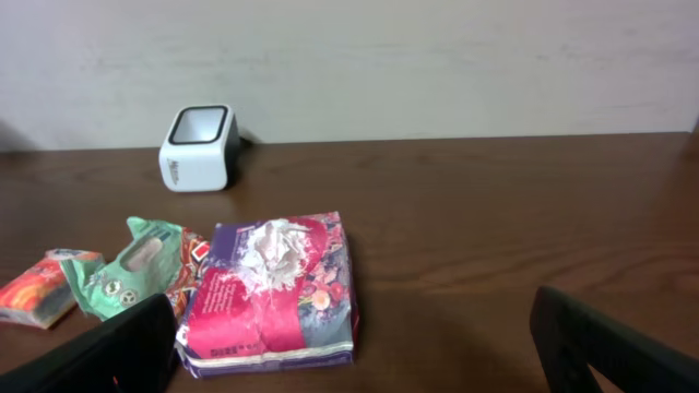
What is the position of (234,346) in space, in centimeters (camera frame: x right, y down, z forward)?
(-7.4, 10.1, 23.4)

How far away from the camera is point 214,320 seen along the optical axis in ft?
0.760

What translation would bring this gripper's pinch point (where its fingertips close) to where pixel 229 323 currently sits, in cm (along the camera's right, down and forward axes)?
(-7.6, 4.9, 13.6)

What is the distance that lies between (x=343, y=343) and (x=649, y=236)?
0.350 metres

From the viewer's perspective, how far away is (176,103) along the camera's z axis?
22.76 inches

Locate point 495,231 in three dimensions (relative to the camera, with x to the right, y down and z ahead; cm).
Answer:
(16.2, 4.0, 38.5)

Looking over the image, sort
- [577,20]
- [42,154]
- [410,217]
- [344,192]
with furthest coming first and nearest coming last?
[42,154] → [577,20] → [344,192] → [410,217]

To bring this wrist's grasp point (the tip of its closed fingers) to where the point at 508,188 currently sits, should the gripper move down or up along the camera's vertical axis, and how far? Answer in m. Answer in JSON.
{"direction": "up", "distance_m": 0.044}

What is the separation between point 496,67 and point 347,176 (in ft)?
0.938

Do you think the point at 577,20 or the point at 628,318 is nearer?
the point at 628,318

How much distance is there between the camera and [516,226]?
0.393m

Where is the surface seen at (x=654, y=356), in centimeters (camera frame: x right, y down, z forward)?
(5.3, 2.8, 6.0)

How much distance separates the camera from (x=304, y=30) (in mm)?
515

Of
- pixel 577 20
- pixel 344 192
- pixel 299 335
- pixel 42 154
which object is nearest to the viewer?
pixel 299 335

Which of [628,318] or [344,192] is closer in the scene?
[628,318]

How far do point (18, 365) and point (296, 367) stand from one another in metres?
0.218

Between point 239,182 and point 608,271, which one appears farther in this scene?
point 239,182

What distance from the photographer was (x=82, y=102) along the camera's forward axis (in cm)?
57.9

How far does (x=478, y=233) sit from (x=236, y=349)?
27.1cm

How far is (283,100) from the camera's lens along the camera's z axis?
0.572 m

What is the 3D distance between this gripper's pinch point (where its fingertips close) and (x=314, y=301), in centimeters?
15.3

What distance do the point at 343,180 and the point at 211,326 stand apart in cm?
29.9

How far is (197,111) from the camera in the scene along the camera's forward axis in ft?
1.660

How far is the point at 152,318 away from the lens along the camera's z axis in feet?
0.278

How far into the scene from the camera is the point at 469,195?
17.69 inches

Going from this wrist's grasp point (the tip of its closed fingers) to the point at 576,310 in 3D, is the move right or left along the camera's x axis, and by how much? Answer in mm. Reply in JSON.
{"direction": "right", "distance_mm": 52}

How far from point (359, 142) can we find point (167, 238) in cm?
35.8
